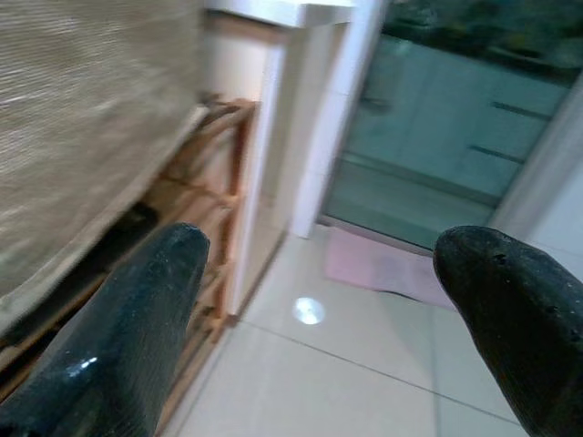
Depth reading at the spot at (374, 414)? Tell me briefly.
Approximately 87.6 cm.
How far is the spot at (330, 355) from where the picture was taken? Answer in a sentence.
It's roughly 97.6 cm from the lens.
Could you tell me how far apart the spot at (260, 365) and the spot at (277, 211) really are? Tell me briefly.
~39.7 cm
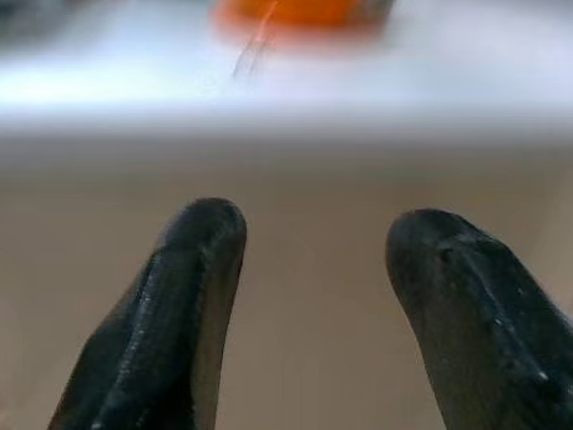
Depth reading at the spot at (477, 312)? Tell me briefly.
Approximately 6.8 cm.
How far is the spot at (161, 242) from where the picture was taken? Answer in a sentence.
It's roughly 7.8 cm from the lens.
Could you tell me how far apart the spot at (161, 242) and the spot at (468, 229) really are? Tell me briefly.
~5.0 cm
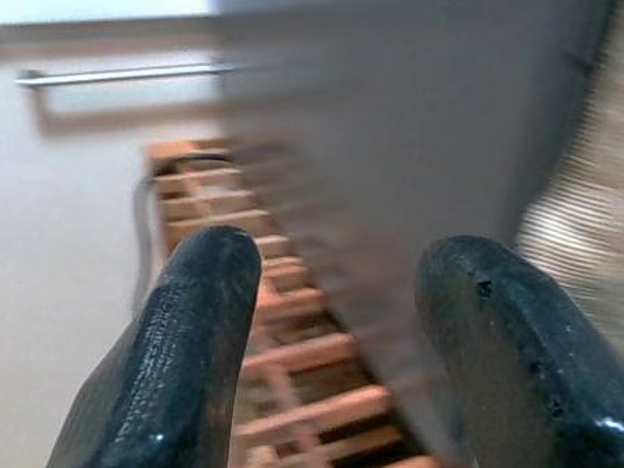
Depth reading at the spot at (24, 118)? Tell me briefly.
Approximately 51.6 cm.
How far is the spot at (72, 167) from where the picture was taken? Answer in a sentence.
It's roughly 55.6 cm from the lens.
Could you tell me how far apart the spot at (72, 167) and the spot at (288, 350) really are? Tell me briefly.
~32.7 cm
